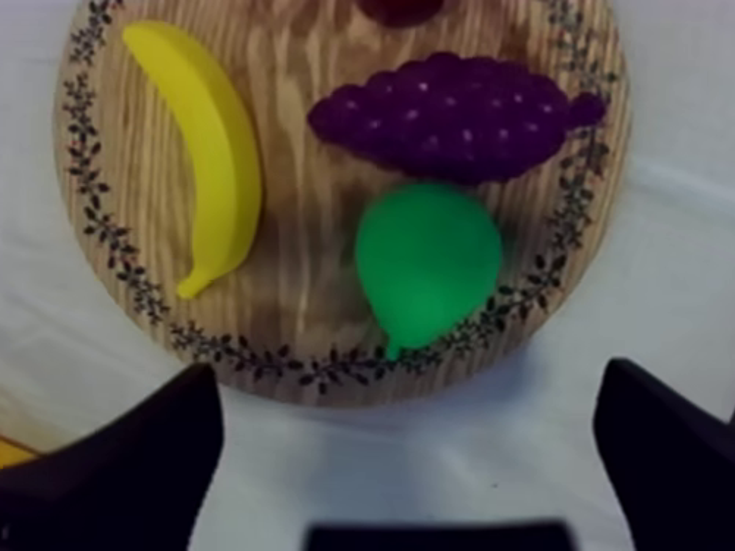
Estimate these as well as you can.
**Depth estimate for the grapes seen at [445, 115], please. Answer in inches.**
9.3in

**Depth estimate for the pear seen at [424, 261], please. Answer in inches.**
10.1in

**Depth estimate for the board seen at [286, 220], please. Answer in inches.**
12.4in

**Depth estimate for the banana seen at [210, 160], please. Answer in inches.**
10.5in

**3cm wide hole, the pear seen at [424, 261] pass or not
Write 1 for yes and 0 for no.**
0

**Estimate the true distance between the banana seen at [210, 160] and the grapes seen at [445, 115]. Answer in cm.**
11.8cm

